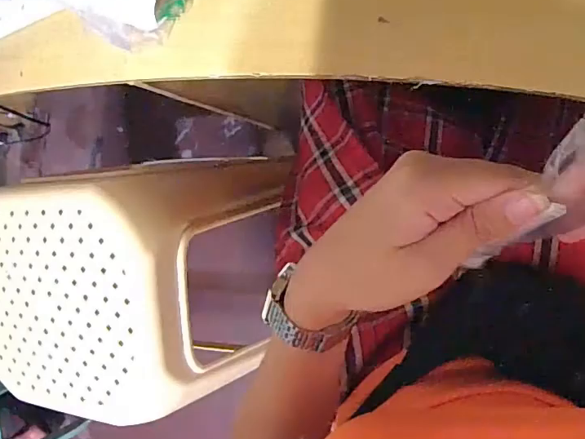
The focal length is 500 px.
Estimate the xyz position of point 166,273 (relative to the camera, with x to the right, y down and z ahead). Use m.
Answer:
(-0.129, 0.052, 0.497)

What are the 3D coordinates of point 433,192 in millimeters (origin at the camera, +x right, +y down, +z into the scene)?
(58, -11, 200)

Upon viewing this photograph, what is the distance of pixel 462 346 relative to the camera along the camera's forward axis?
40.1 centimetres

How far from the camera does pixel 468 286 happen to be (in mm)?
427

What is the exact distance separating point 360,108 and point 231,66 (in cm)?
15.4

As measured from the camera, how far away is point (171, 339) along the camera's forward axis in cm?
50.6

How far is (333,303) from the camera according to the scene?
0.241 meters

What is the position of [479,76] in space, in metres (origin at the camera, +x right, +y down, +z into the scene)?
(0.161, -0.130, 0.411)

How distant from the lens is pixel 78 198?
50.2 centimetres

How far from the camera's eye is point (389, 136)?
0.560 m

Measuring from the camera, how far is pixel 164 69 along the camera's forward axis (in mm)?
506

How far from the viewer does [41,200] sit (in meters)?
0.517

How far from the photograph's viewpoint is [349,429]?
26.3 centimetres
